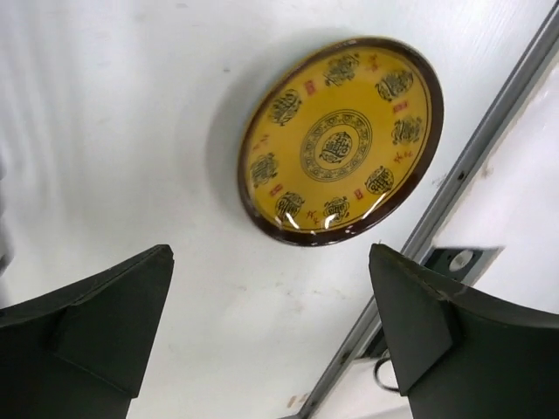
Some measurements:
Not the length, the width: how wide is the yellow-tan plate located at <341, 141>? [cm] Just the number.
15.4
Compute the depth of the yellow-tan plate located at <341, 141> in camera coordinates. [cm] Just the number.
24.0
